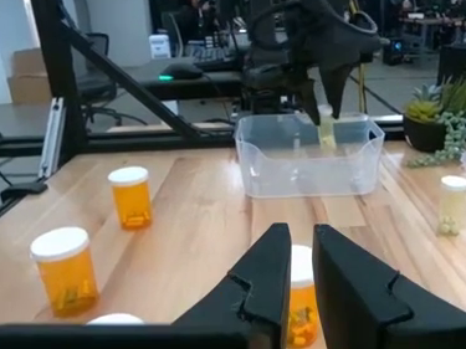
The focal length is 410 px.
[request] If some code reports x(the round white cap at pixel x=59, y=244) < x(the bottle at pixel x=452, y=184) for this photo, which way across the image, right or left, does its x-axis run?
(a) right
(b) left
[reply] (a) right
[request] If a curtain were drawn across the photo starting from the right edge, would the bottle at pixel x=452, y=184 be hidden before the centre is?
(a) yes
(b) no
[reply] (a) yes
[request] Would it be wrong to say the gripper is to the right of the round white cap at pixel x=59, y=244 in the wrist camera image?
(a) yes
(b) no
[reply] (b) no
